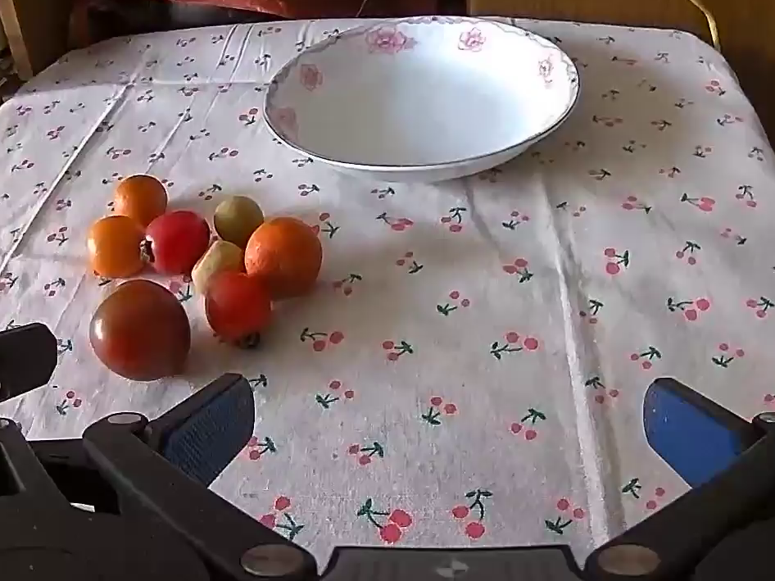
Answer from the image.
Prompt: Jaw opening for the small orange fruit @ 281,253?
Response: Approximately 3.4cm.

Prompt: Which is closer: the white floral plate @ 432,98, the small orange fruit @ 281,253?
Response: The small orange fruit is in front.

